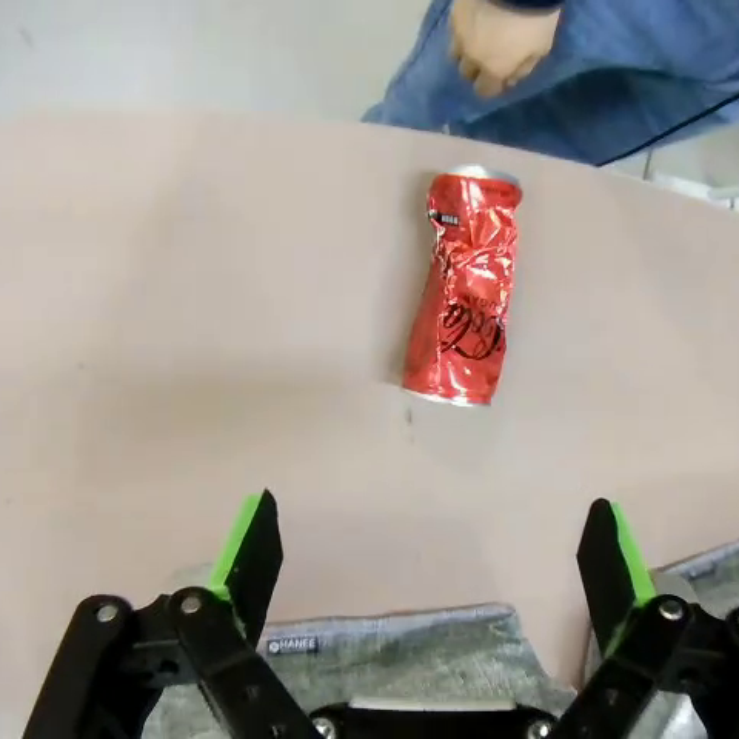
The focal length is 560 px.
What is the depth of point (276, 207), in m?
0.298
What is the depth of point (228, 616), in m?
0.095
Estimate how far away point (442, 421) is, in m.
0.340
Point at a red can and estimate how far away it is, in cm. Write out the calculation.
Location: (456, 353)
Edge pixels: (449, 403), (481, 166)
Span in the image = √((481 - 449)² + (403 - 166)²) = 239 px
Actual span ≈ 12.6 cm
Distance = focal length × actual span / span in the image = 560 × 12.6 / 239 = 29.5 cm
